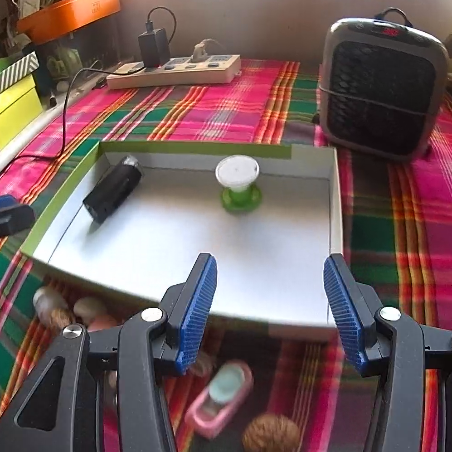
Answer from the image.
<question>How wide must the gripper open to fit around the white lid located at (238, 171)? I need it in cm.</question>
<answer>3.4 cm</answer>
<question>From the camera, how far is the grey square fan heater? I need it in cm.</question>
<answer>21.1 cm</answer>
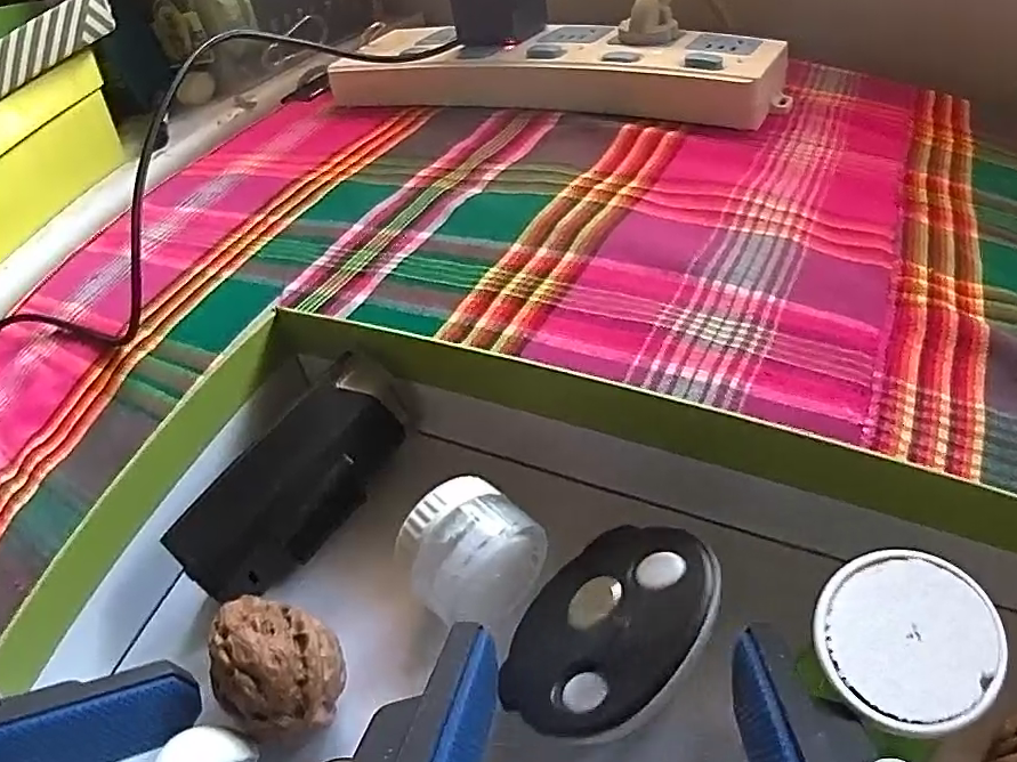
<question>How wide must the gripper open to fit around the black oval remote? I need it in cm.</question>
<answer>4.5 cm</answer>
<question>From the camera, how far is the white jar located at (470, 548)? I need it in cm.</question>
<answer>12.8 cm</answer>
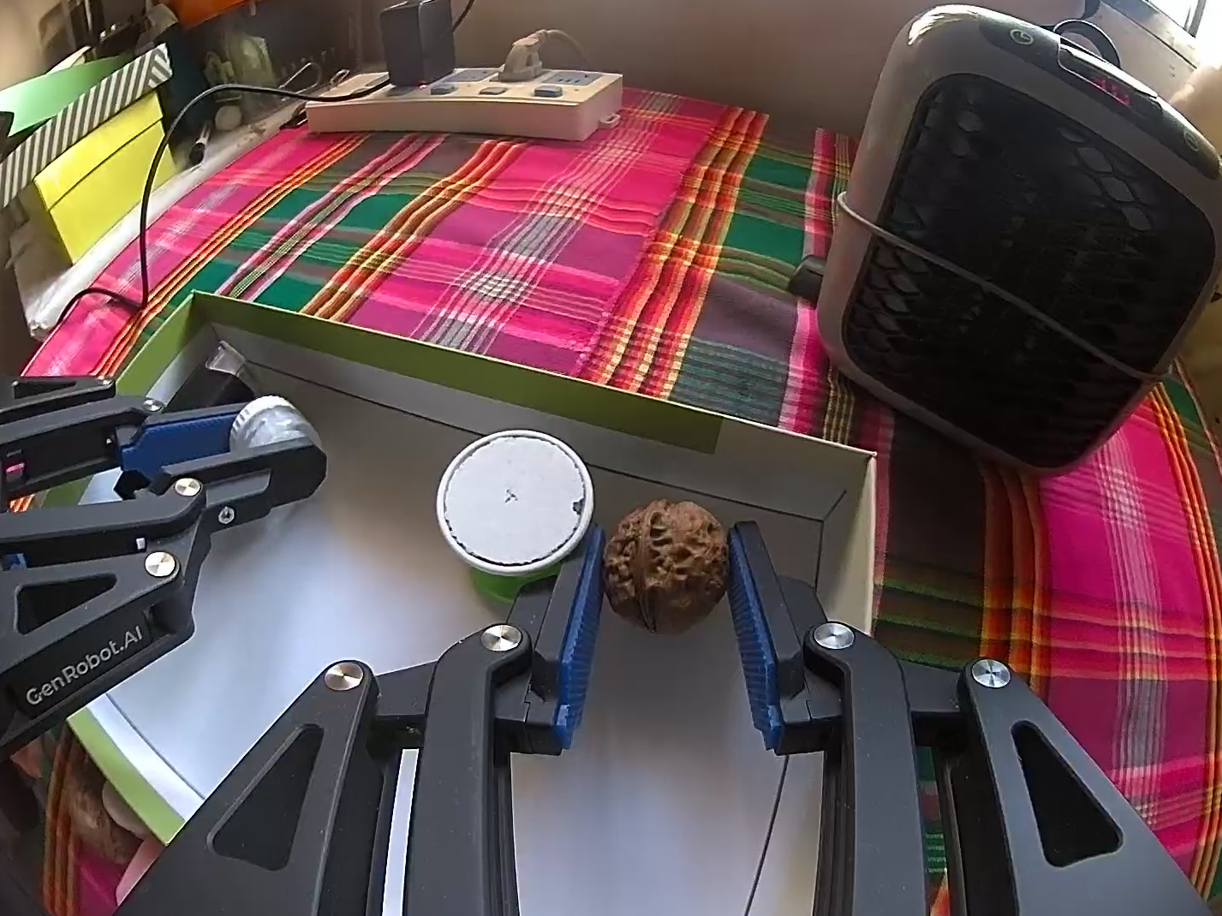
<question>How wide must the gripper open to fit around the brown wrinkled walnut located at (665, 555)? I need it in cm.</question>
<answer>2.5 cm</answer>
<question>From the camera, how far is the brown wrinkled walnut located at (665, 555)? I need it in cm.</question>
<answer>10.3 cm</answer>
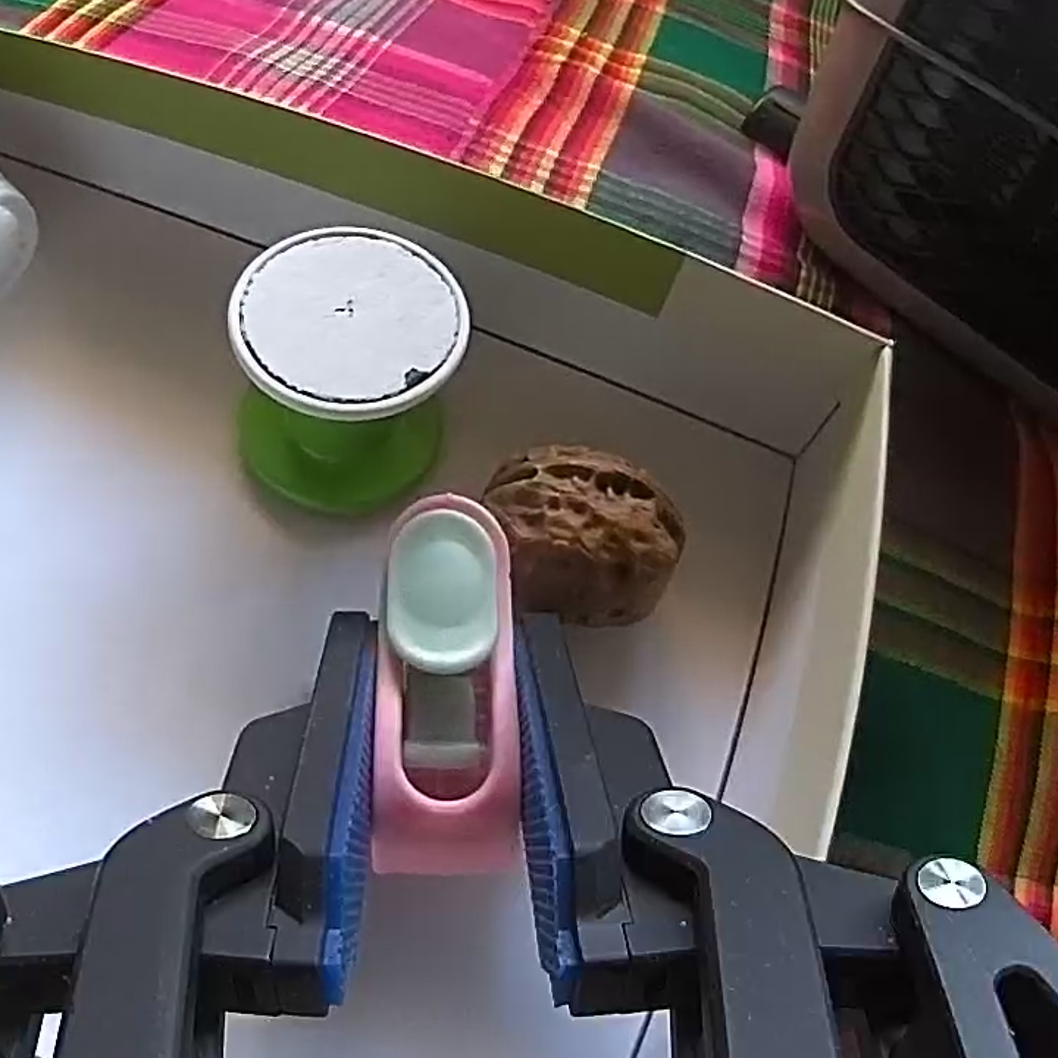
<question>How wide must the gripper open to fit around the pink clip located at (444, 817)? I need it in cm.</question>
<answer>1.7 cm</answer>
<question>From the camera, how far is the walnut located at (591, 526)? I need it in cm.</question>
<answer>12.1 cm</answer>
